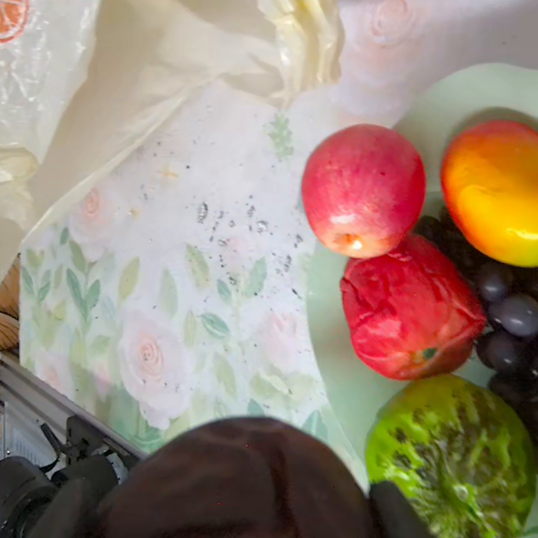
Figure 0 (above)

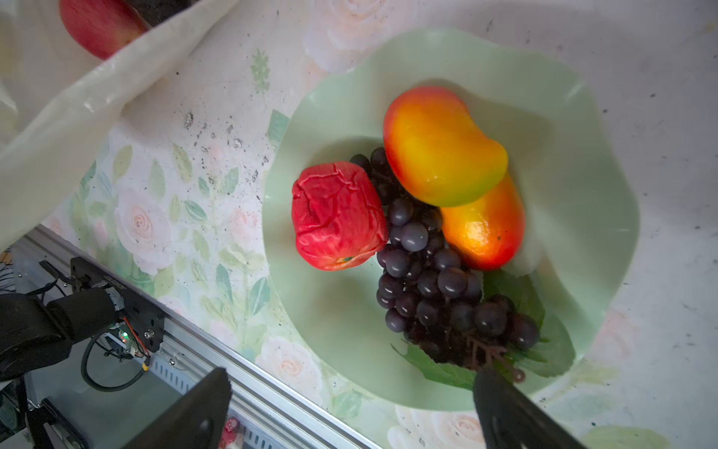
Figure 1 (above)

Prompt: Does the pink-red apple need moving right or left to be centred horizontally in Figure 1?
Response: Right.

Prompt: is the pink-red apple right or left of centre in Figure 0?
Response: Right.

